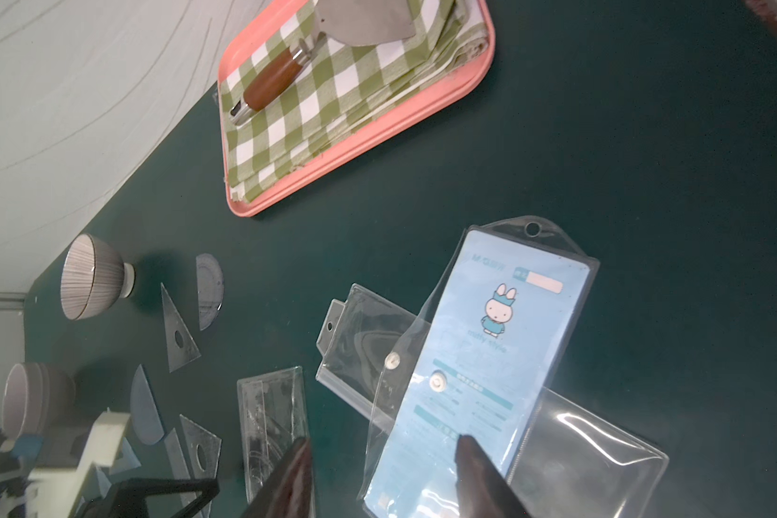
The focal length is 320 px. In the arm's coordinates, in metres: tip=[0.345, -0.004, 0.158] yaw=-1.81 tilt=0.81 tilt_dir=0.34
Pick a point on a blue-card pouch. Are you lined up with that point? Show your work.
Blue-card pouch: pixel (478, 372)
Where the gripper would land if it went straight down: (484, 393)
Offset right in the image ≈ -0.002 m
Offset up in the image ≈ 0.013 m
Image right, in the arm's axes = (cos(yaw), sin(yaw)) = (cos(-1.81), sin(-1.81)) = (-0.237, -0.972)
Image up, in the arm's axes = (-sin(yaw), cos(yaw)) = (0.972, -0.237)
Move = offset right × image right + offset up × image up = -0.002 × (-0.237, -0.972) + 0.013 × (0.972, -0.237) = (0.013, -0.001) m
Target = tip + move = (0.345, -0.004) + (0.013, -0.001) = (0.358, -0.005) m
Length of the move = √(0.013² + (-0.001)²) = 0.013 m
Lined up (within 0.02 m)? 0.013 < 0.02, so yes
